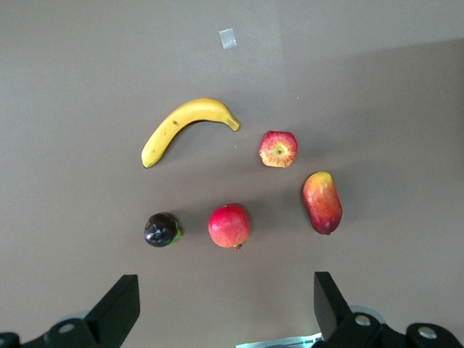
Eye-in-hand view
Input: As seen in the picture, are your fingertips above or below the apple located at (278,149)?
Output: In the picture, the fingertips are below the apple located at (278,149).
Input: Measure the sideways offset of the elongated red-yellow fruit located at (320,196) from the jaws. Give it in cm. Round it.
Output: Should be 14 cm to the right.
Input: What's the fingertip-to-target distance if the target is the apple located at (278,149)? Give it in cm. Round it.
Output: It measures 36 cm.
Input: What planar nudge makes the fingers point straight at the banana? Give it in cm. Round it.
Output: Correction is 7 cm to the left and 13 cm up.
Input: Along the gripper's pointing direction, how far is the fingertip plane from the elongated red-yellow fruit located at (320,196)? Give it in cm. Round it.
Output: The elongated red-yellow fruit located at (320,196) is 37 cm ahead.
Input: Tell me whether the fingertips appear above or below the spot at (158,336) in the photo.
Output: In the photo, the fingertips are above the spot at (158,336).
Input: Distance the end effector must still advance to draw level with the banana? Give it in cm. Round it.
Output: Still 36 cm.
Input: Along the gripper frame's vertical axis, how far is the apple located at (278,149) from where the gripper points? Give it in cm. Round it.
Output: In gripper coordinates, the vertical correction needed to align with the apple located at (278,149) is 6 cm up.
